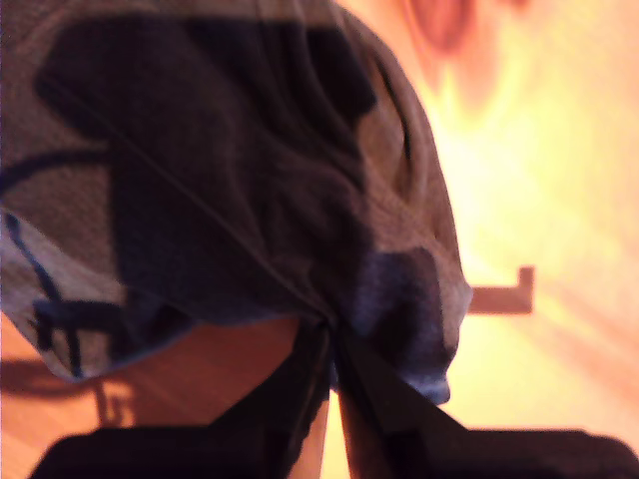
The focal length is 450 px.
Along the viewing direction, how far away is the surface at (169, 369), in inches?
~7.1 inches
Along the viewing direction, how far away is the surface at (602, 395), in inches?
~7.1 inches
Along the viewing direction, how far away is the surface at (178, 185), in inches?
~5.9 inches
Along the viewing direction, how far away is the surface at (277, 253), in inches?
~5.9 inches
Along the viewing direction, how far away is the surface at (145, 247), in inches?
~6.0 inches
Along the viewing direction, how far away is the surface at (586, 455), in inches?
~2.1 inches
